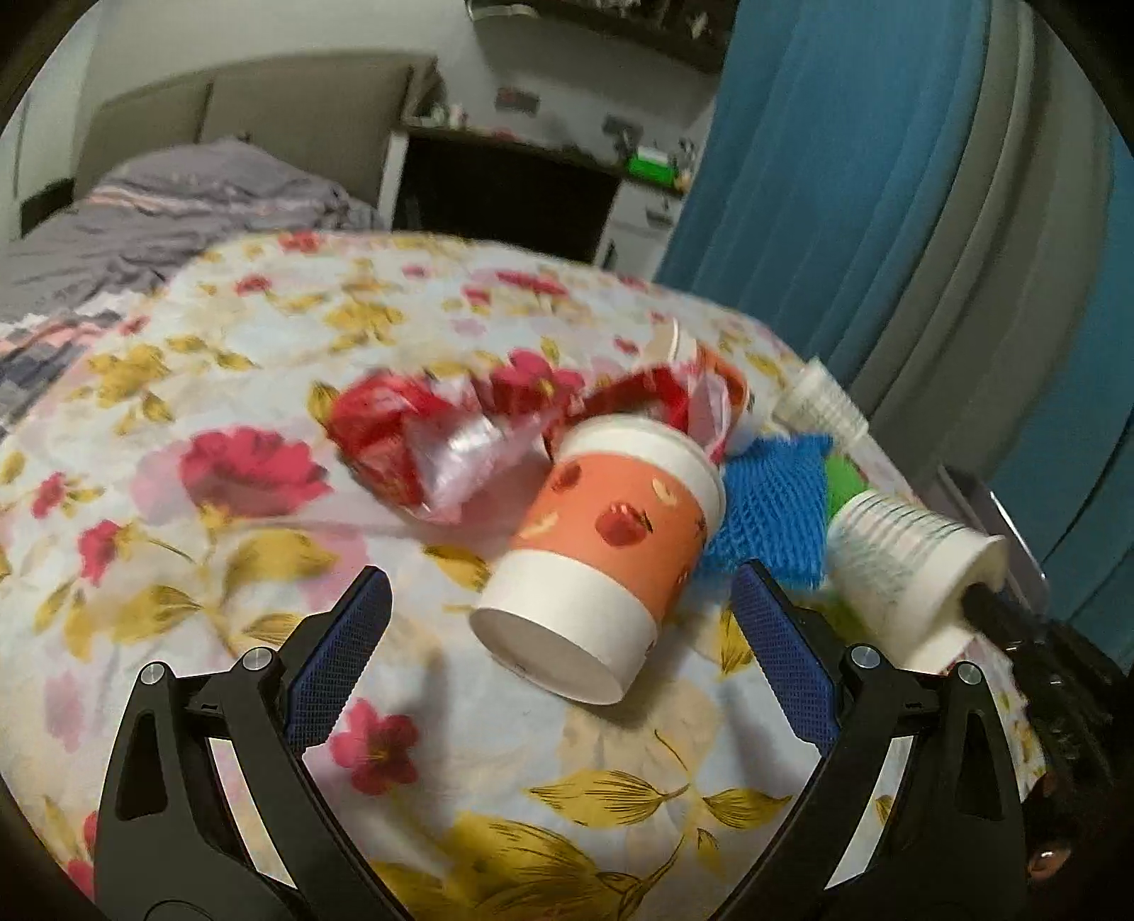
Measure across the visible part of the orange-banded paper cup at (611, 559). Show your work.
Real size ≈ 5.5 cm
Edges: (526, 514), (679, 596)
Apparent size = √((679 − 526)² + (596 − 514)²) = 174 px
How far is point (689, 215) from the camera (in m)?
1.143
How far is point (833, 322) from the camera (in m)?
0.638
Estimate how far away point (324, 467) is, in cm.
18.1
